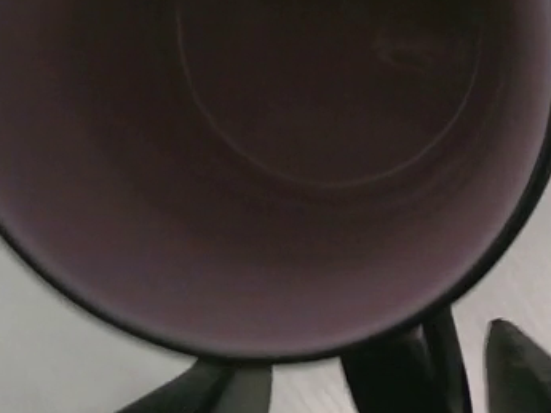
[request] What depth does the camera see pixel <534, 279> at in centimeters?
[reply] 17.4
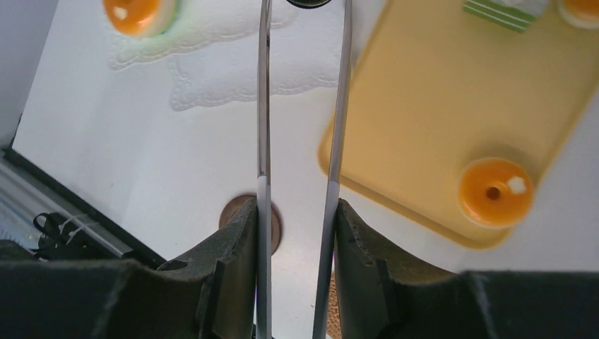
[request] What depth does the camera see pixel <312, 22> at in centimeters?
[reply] 36.7
